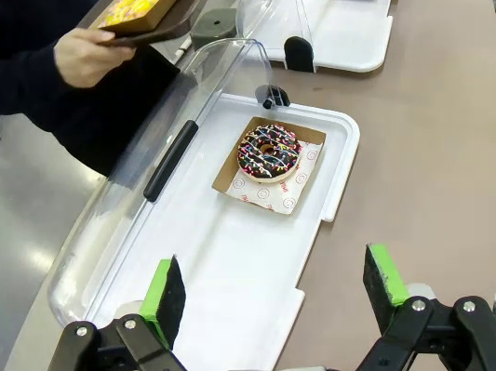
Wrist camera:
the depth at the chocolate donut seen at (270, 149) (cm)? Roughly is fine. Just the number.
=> 50
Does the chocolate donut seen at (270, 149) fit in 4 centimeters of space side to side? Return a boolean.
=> false
